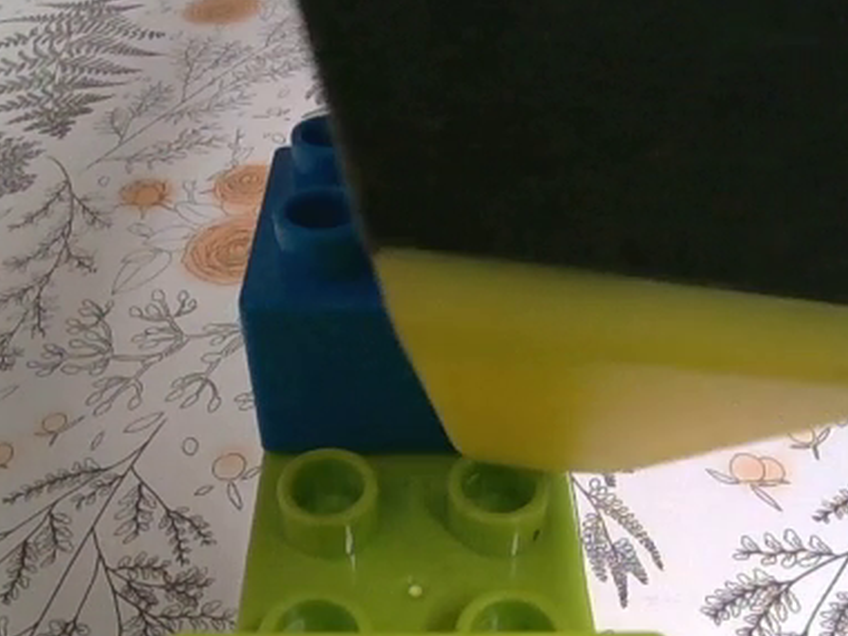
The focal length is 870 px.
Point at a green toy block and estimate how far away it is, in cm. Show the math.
Position in the image: (369, 543)
Edges: (251, 540), (579, 540)
Size in pixels = 579 − 251 = 328 px
Real size ≈ 3.1 cm
Distance from the camera = focal length × real size / size in pixels = 870 × 3.1 / 328 = 8.2 cm
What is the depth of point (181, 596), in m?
0.20
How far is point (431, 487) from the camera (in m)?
0.09
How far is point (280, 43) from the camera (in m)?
0.42
